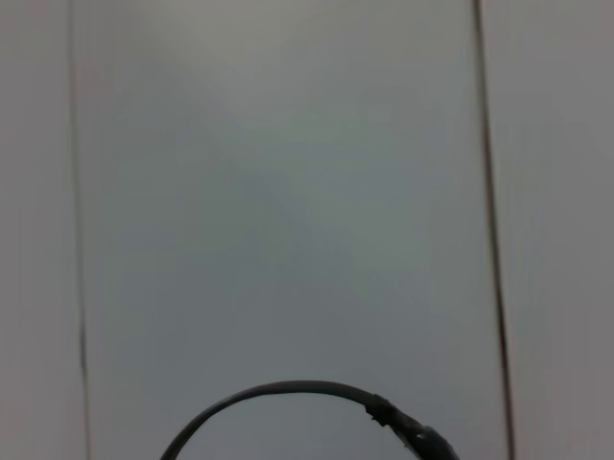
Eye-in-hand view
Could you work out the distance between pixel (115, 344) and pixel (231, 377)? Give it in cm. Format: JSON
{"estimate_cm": 13.7}
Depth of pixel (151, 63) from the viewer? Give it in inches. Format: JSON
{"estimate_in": 21.1}
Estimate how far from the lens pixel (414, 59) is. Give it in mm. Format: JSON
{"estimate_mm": 408}
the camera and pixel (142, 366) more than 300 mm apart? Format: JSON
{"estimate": true}
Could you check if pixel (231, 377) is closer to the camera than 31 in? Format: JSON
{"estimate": true}
